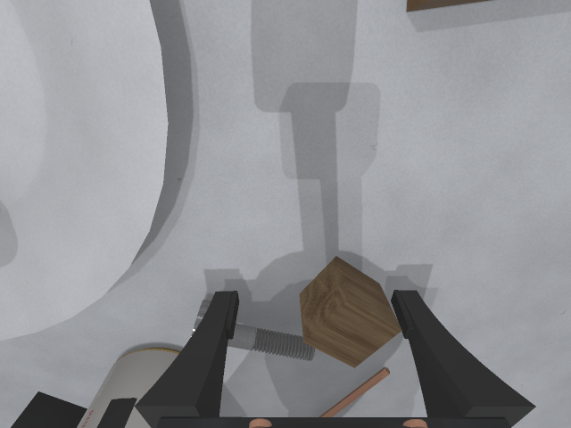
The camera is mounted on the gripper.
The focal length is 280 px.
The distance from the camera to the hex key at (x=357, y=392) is 15.9 centimetres.
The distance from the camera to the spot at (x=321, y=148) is 9.9 centimetres.
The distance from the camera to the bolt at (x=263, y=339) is 12.2 centimetres.
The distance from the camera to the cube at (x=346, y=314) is 10.0 centimetres.
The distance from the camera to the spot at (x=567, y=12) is 8.3 centimetres.
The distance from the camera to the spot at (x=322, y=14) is 8.2 centimetres.
